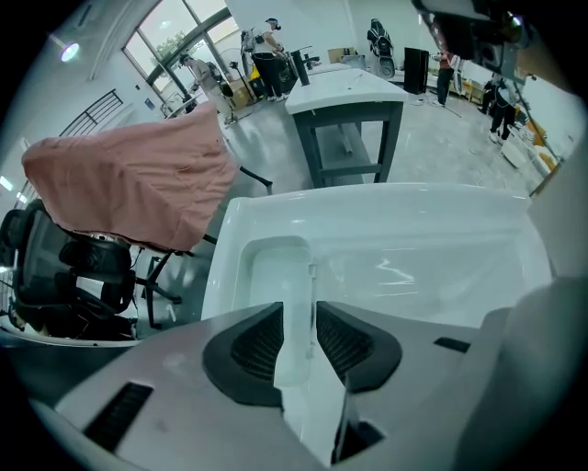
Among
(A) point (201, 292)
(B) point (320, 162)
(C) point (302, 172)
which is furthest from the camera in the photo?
(C) point (302, 172)

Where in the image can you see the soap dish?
[280, 277]

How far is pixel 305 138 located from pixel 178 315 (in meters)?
1.354

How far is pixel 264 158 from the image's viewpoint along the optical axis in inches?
51.03

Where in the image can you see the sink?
(432, 217)

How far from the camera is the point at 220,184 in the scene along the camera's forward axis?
1.874 ft

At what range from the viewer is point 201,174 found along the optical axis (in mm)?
454

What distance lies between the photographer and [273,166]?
1203mm

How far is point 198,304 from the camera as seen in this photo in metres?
0.754

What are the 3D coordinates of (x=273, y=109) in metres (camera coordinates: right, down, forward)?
(-0.391, -2.116, 1.871)

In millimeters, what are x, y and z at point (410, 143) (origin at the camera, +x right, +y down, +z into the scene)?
(1258, -1018, 1114)

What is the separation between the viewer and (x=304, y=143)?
1.642 ft

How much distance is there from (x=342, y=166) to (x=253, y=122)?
209.3 centimetres

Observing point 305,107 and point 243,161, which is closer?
point 305,107

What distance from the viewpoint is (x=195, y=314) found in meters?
0.733

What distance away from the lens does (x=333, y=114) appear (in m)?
0.380

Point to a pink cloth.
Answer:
[130,174]

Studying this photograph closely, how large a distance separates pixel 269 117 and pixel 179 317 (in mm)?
2659

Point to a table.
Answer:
(349, 88)

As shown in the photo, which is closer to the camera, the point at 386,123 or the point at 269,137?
the point at 386,123

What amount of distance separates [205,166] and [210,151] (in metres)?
0.077
